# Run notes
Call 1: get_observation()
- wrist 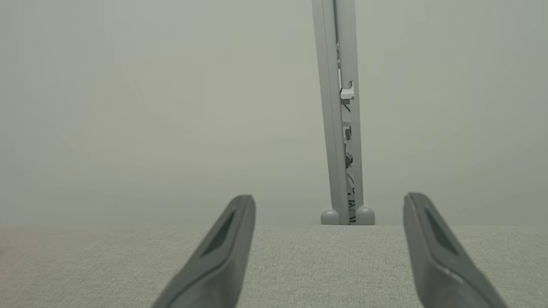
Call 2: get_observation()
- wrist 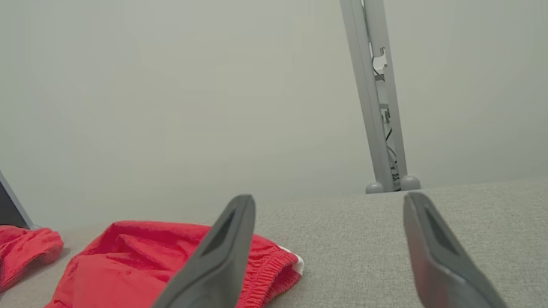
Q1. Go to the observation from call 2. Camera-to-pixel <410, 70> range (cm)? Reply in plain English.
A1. 64.2 centimeters or so.

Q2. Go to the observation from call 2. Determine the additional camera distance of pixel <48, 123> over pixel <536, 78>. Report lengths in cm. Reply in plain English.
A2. 36.2 centimeters behind.

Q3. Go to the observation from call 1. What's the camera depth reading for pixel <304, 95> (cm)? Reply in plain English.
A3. About 69.0 centimeters.

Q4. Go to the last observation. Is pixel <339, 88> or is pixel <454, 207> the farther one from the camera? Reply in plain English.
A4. It's pixel <339, 88>.

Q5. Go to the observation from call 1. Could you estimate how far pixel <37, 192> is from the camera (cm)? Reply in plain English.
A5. 92.6 centimeters or so.

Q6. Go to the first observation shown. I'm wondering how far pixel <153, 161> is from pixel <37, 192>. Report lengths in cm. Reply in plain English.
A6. They're about 32.3 centimeters apart.

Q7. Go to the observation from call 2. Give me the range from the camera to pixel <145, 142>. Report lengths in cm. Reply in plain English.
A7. Maybe 87.0 centimeters.

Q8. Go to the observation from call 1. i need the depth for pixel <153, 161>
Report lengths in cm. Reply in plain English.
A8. 81.8 centimeters.

